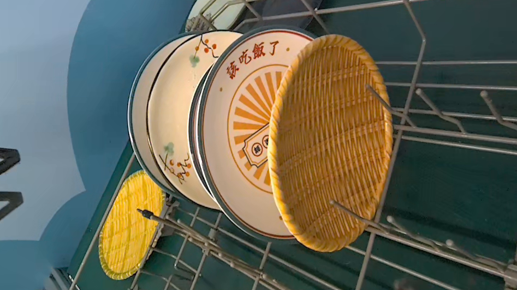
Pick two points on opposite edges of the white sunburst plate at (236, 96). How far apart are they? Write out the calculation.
True size ≈ 17.4 cm
Opposite edges: (236, 224), (257, 32)
Apparent size = √((257 − 236)² + (224 − 32)²) = 193 px
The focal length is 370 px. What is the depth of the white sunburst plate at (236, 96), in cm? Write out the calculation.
Depth = focal length × true size / apparent size = 370 × 17.4 / 193 = 33.4 cm
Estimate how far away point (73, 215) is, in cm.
81.0
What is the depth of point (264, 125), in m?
0.373
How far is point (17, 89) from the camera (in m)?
0.721
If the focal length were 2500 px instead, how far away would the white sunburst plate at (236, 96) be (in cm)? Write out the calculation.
Depth = focal length × true size / apparent size = 2500 × 17.4 / 193 = 225.4 cm
